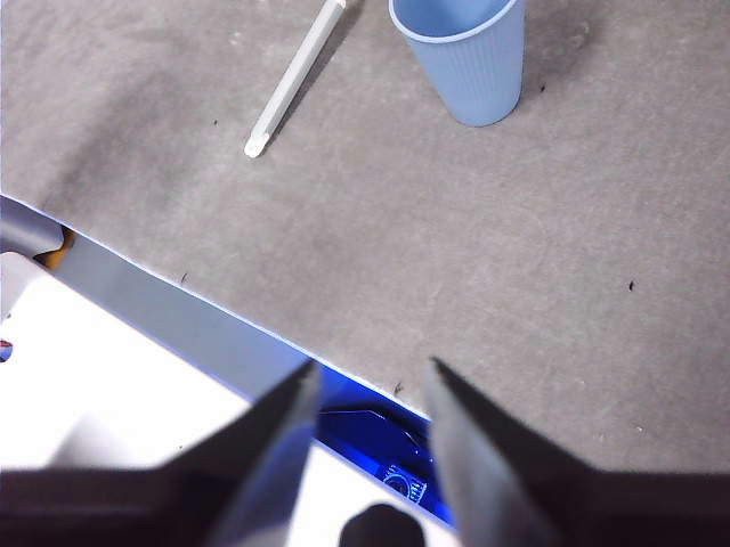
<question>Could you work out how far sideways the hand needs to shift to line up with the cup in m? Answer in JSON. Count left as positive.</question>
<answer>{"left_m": -0.055}</answer>
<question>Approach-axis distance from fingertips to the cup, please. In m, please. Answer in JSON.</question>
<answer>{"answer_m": 0.210}</answer>
